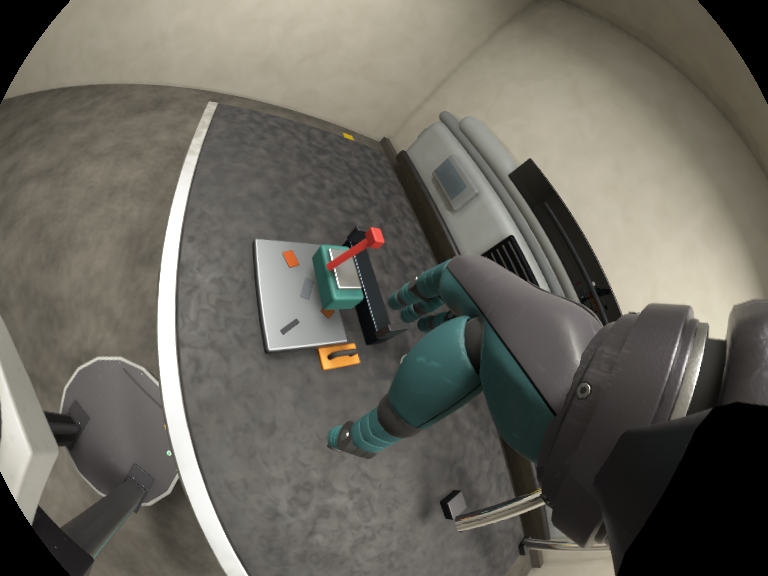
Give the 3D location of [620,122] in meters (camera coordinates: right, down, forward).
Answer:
(2.114, -1.480, 1.234)

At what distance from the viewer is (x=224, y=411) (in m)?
0.375

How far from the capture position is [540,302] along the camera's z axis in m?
0.064

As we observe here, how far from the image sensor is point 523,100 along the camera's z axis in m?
1.946

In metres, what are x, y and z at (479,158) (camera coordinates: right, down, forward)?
(0.988, -1.340, 2.299)

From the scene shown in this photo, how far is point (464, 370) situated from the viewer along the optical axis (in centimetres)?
7.6

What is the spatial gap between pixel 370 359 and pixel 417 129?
3501 mm

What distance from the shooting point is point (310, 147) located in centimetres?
91.4

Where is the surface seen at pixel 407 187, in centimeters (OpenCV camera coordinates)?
(30.3, -129.5, 312.7)

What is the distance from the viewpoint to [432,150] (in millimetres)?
2697

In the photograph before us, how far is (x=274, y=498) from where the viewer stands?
0.339 m

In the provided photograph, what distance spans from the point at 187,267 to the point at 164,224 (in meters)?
1.230

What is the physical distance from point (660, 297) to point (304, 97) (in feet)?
13.837

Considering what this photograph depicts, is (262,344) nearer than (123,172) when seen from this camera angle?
Yes

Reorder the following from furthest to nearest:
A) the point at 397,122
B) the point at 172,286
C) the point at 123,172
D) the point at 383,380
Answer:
1. the point at 397,122
2. the point at 123,172
3. the point at 383,380
4. the point at 172,286

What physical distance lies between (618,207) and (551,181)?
26.92 inches

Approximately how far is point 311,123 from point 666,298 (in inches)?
161.37

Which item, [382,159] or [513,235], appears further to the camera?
[513,235]

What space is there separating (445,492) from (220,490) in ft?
1.897

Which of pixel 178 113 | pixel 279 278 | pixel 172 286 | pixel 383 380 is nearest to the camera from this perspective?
pixel 172 286

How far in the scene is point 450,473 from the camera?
595 mm

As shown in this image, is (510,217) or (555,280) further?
(510,217)

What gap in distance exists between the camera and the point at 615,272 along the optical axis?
1487 mm
